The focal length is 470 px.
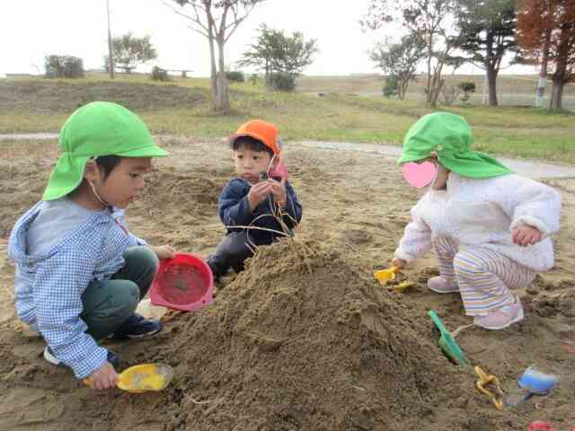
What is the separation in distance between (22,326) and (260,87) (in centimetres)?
2459

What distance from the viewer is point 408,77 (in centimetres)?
3231

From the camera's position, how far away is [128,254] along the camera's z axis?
2182 mm

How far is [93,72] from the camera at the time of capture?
36.3 m

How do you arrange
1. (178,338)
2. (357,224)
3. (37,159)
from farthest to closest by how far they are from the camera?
1. (37,159)
2. (357,224)
3. (178,338)

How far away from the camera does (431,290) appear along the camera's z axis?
2764 millimetres

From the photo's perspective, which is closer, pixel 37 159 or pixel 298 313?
pixel 298 313

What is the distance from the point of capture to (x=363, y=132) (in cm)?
1240

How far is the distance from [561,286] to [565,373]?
3.29 feet

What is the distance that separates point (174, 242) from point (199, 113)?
1303 cm

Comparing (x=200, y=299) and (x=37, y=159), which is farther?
(x=37, y=159)

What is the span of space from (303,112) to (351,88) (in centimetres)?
2930

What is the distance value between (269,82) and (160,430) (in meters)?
24.8

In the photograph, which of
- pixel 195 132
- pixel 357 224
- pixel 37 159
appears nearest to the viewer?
pixel 357 224

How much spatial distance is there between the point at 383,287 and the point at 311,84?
1799 inches

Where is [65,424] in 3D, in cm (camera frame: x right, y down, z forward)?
(-80, 75, 170)

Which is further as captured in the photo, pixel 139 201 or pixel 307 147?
pixel 307 147

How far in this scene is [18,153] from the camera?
695 centimetres

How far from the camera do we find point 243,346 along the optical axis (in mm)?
1800

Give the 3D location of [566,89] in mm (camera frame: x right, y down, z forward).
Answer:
(22630, -10240, 38375)

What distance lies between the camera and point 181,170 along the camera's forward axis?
5.17 metres

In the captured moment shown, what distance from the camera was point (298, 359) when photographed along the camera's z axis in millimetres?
1674

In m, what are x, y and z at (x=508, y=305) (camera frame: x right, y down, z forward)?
(1.08, 0.44, 2.32)
